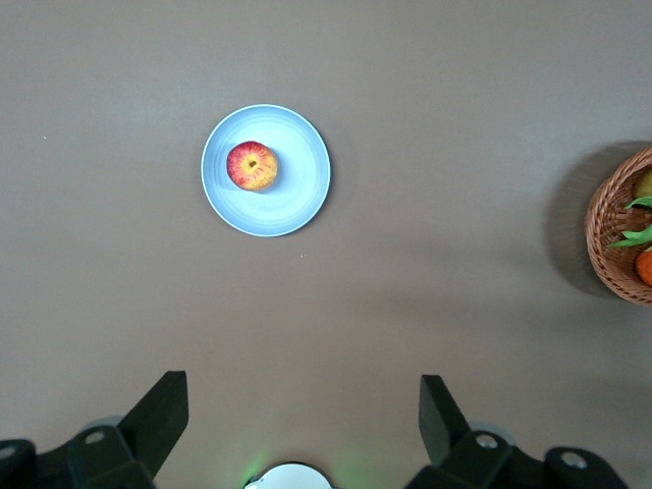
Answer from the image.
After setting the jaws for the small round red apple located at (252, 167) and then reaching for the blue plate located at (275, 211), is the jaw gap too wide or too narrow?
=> too narrow
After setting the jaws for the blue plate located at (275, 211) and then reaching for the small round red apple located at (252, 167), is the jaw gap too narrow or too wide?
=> too wide
